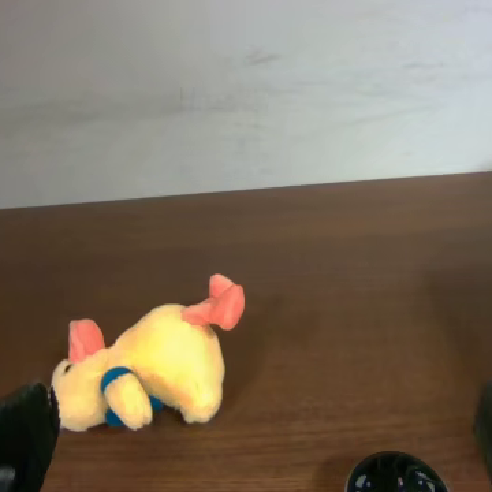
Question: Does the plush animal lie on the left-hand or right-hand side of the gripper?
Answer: left

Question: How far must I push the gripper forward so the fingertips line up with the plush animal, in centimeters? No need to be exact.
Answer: 15 cm

